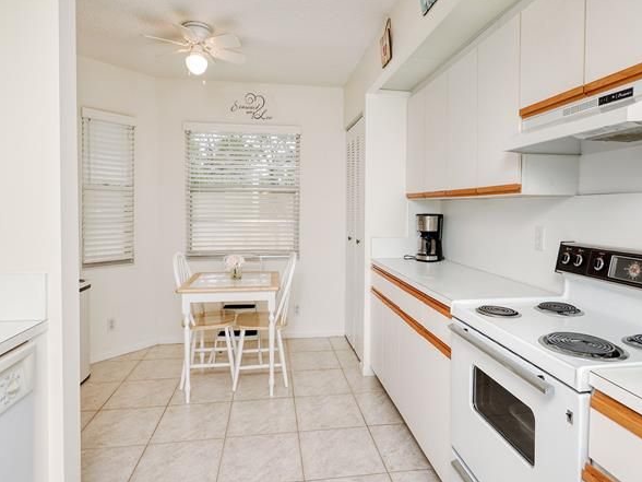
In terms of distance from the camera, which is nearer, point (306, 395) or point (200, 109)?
point (306, 395)

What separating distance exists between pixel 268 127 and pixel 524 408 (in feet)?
11.0

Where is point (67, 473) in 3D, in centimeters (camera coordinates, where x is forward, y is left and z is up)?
(151, 95, -87)

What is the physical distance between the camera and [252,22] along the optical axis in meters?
2.58

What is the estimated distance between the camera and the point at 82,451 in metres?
2.25

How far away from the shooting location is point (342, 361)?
3.46 m

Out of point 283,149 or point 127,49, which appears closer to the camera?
point 127,49

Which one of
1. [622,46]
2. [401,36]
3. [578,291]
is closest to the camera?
[622,46]

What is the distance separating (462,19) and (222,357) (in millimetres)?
3241

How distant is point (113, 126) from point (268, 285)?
84.1 inches

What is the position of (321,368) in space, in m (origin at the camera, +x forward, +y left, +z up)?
(3.31, -0.01, -1.08)

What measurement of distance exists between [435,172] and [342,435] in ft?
5.71

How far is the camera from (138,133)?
3.62m

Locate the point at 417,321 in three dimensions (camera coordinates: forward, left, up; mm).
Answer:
(2077, -529, -431)

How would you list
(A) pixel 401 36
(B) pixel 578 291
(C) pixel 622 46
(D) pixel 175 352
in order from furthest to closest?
(D) pixel 175 352, (A) pixel 401 36, (B) pixel 578 291, (C) pixel 622 46

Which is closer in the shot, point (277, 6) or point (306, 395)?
point (277, 6)

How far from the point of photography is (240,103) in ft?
12.6

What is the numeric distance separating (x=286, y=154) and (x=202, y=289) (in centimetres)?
181

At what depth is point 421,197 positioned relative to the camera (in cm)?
270

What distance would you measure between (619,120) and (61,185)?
1807 mm

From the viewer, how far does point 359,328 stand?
3.32 meters

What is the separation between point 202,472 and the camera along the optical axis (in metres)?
2.06

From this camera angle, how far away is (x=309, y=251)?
13.3 ft
